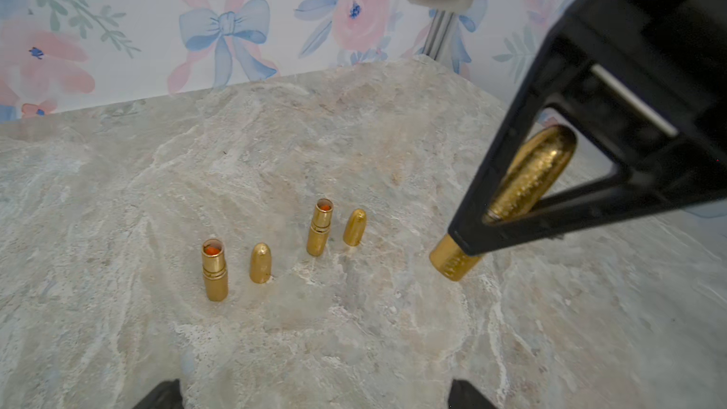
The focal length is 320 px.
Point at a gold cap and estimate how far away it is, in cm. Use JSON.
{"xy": [355, 226], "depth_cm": 32.3}
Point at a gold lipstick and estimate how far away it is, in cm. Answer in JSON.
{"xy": [213, 249], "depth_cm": 23.9}
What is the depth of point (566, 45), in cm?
9.8
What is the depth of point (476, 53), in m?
0.70
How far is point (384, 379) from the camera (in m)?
0.25
